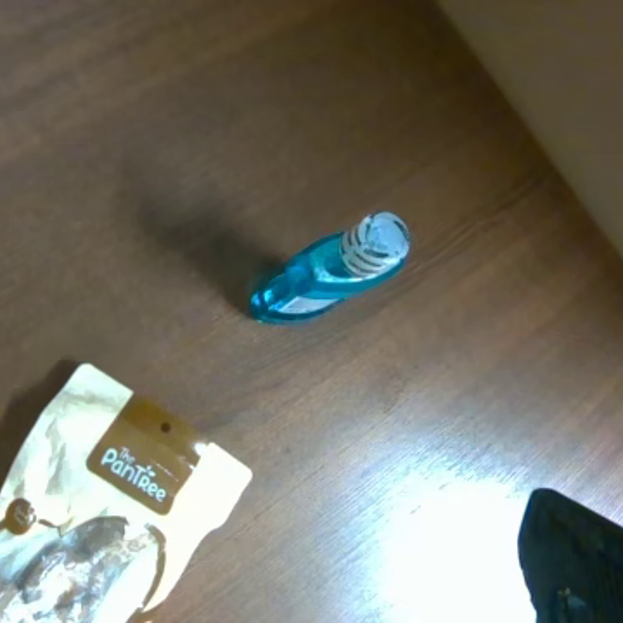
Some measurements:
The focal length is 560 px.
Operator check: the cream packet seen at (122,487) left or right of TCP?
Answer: left
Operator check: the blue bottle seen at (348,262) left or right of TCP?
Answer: right
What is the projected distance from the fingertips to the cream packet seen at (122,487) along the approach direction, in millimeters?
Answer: 229mm
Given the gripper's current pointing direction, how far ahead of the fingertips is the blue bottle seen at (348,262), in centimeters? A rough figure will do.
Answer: 24cm
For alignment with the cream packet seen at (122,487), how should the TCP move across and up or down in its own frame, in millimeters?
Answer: 90mm left and 201mm down
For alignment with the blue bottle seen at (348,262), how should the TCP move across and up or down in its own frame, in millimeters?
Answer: 57mm right and 41mm down
